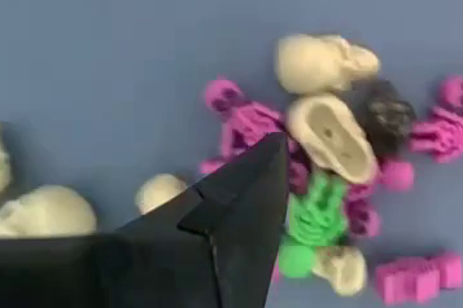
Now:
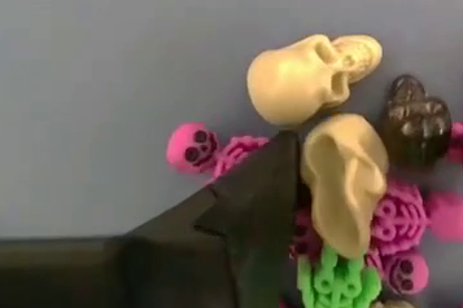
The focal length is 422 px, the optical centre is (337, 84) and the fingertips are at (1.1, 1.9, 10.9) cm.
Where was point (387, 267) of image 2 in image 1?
[350, 212]
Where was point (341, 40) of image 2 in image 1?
[351, 46]
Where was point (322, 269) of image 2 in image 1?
[307, 200]
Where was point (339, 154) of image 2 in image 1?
[333, 121]
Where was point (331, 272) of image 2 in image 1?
[313, 205]
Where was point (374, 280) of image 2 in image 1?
[341, 219]
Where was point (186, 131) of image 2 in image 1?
[219, 85]
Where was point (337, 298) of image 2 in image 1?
[314, 225]
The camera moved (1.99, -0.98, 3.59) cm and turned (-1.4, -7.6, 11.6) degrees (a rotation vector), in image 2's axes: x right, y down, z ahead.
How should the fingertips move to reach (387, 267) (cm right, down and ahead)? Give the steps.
In image 1: (350, 212)
Lens distortion: small
With the camera's turn undone = (350, 212) rotated by (1.4, 7.6, -11.6) degrees = (431, 192)
Parallax in y = 192 - 267 = -75 px
Pixels from centre = 192 - 84 = 108 px
Depth = (focal length * move down - pixels from centre * move ahead) / parallax = (422 * (-0.98) - 108 * 3.59) / (-75) = (-413.56 - 387.72) / (-75) = -801.28 / (-75) = 10.7 cm
Right of the camera = (x - centre x) * depth / focal length = (387 - 337) * 10.7 / 422 = 1.3 cm
Down from the camera = (y - centre y) * depth / focal length = (267 - 84) * 10.7 / 422 = 4.6 cm
Offset = (right, down, depth) - fingertips = (1.3, 4.6, 10.7) - (1.1, 1.9, 10.9) = (0.2, 2.7, -0.2) cm
Between the fingers? no
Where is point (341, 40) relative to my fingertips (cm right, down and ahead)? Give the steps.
In image 1: (351, 46)
Lens distortion: small
With the camera's turn undone = (351, 46) rotated by (1.4, 7.6, -11.6) degrees = (398, 27)
Parallax in x = 398 - 341 = 57 px
Pixels from centre = 398 - 337 = 61 px
Depth = (focal length * move right - pixels from centre * move ahead) / parallax = (422 * 1.99 - 61 * 3.59) / 57 = (839.78 - 218.99) / 57 = 620.79 / 57 = 10.9 cm
Right of the camera = (x - centre x) * depth / focal length = (341 - 337) * 10.9 / 422 = 0.1 cm
Down from the camera = (y - centre y) * depth / focal length = (40 - 84) * 10.9 / 422 = -1.1 cm
Offset = (right, down, depth) - fingertips = (0.1, -1.1, 10.9) - (1.1, 1.9, 10.9) = (-1.0, -3.0, 0.0) cm
Between the fingers? no
